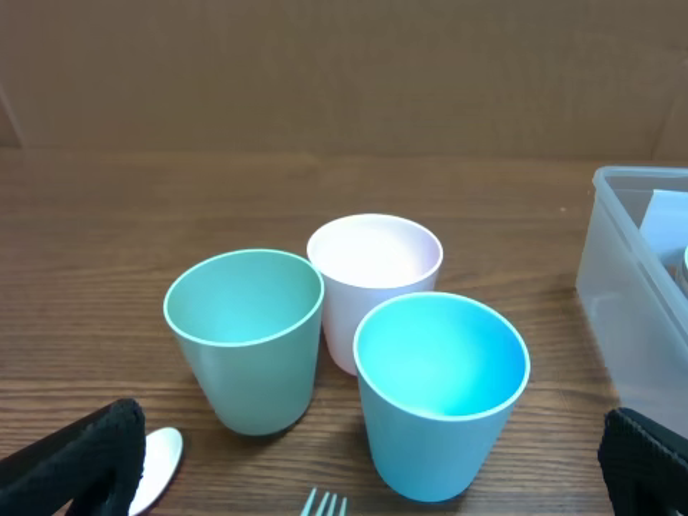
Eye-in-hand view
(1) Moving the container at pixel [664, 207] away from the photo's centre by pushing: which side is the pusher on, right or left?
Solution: left
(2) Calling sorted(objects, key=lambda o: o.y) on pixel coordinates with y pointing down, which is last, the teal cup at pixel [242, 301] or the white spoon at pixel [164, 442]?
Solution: the white spoon
